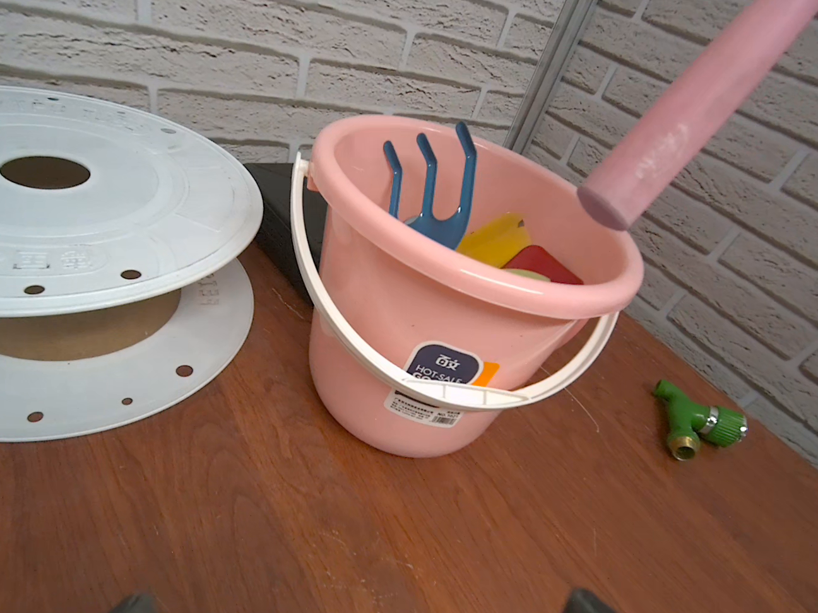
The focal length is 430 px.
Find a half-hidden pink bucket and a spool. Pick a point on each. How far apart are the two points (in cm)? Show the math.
Half-hidden pink bucket: at (435, 332), depth ≈ 23.3 cm
Spool: at (14, 234), depth ≈ 24.9 cm
Offset across the image ≈ 25.0 cm
Depth offset = 24.9 − 23.3 = 1.6 cm
Distance = √(offset across the image² + depth offset²) = √(25.0² + 1.6²) = 25.1 cm
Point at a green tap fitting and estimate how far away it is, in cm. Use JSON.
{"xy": [717, 424], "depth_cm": 43.8}
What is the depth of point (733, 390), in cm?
55.9
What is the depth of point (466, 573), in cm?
29.0
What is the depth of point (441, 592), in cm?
27.7
